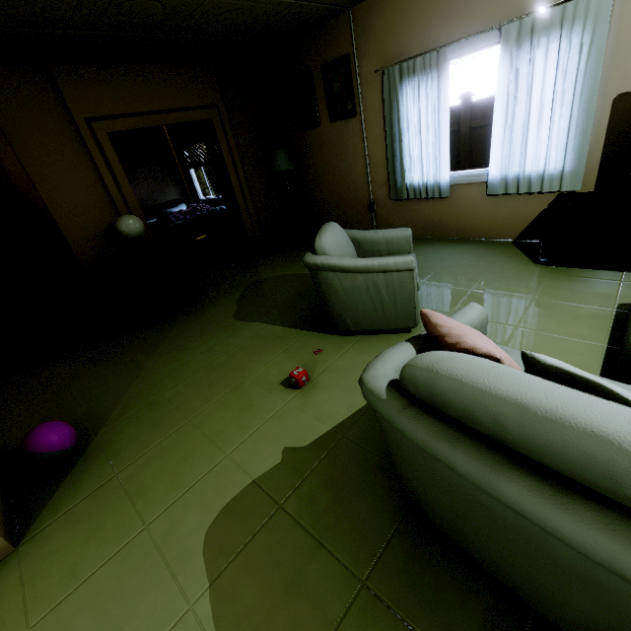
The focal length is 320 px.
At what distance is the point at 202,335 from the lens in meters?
3.31

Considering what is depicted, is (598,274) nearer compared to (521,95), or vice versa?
(598,274)

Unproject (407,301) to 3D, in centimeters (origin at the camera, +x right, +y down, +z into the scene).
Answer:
(70, -11, 241)

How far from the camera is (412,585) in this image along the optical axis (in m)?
1.19

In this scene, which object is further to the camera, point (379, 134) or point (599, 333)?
point (379, 134)

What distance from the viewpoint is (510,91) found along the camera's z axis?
3174 millimetres

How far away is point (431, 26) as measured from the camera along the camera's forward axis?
3383 millimetres

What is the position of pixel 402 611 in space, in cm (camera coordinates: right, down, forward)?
(31, 106, 113)

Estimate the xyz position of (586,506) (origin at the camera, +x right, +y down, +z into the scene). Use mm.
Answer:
(558, 394, 651)

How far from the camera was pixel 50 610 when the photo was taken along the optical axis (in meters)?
1.37

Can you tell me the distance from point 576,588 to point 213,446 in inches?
69.4

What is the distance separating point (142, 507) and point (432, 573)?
1473 millimetres

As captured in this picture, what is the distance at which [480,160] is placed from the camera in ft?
25.7

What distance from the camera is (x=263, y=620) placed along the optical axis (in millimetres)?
1191

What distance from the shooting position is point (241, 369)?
2641mm

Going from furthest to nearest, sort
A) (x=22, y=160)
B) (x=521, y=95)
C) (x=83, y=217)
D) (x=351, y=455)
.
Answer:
(x=83, y=217) → (x=22, y=160) → (x=521, y=95) → (x=351, y=455)

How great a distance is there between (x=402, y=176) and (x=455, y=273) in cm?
175

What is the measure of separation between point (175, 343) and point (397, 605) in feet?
9.37

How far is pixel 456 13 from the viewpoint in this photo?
126 inches

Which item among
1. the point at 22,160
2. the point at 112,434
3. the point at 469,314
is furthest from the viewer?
the point at 22,160

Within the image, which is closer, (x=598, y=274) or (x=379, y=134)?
(x=598, y=274)

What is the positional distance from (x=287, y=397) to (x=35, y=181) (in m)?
3.80

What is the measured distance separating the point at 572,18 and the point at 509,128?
862 millimetres
